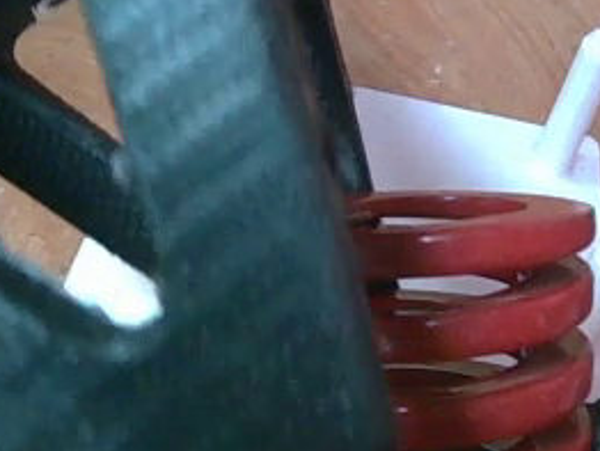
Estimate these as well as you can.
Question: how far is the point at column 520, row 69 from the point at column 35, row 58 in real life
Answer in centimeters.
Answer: 18.7 cm

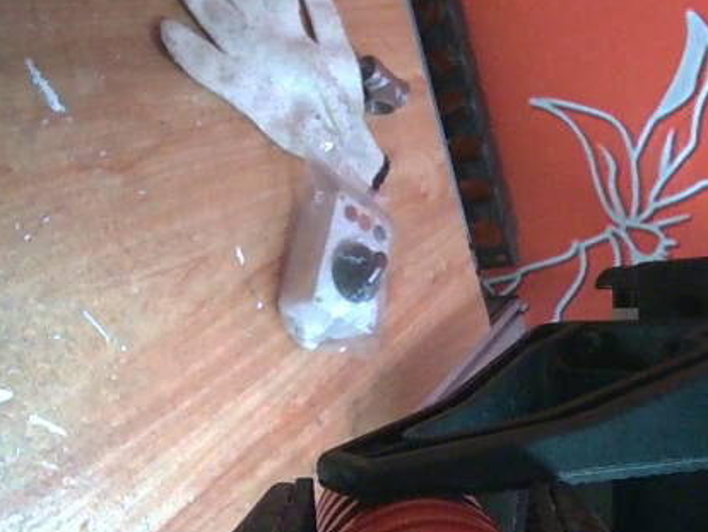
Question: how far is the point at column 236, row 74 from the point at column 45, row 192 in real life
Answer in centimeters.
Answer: 14.9 cm

